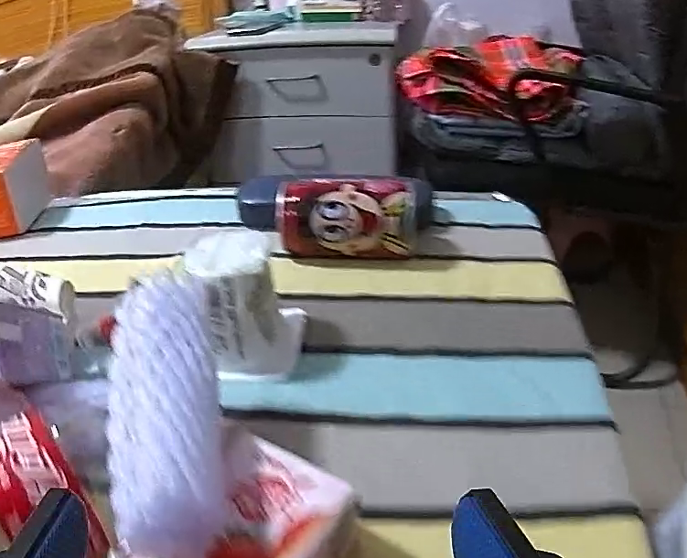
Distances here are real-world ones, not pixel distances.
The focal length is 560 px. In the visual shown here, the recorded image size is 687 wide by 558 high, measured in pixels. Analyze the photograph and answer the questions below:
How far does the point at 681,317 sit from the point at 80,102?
3.773ft

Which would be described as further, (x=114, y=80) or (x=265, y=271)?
(x=114, y=80)

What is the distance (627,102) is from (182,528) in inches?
33.19

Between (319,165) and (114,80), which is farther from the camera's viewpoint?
(319,165)

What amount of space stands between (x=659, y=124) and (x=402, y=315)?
664 millimetres

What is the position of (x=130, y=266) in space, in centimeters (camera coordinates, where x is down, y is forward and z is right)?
(-1.1, 37.3, -14.7)

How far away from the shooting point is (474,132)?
0.807 m

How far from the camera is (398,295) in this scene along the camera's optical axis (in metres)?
0.334

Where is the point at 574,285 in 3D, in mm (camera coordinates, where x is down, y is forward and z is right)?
(3, 1260, 548)

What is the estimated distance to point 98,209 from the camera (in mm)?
466

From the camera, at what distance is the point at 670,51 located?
0.673 meters

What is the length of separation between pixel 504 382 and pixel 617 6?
738mm

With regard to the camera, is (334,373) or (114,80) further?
(114,80)

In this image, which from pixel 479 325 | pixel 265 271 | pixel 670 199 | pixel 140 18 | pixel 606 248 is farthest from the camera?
pixel 606 248

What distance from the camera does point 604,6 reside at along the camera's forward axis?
2.508 ft

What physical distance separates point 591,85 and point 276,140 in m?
0.588

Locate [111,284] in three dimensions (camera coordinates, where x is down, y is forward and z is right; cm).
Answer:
(0.1, 35.1, -15.3)

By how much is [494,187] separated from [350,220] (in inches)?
21.02

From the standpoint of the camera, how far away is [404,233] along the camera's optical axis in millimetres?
347

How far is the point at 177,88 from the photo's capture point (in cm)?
96.5

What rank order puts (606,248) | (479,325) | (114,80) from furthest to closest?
(606,248) → (114,80) → (479,325)

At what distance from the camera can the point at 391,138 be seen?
1.034 meters

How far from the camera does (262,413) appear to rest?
0.249 m
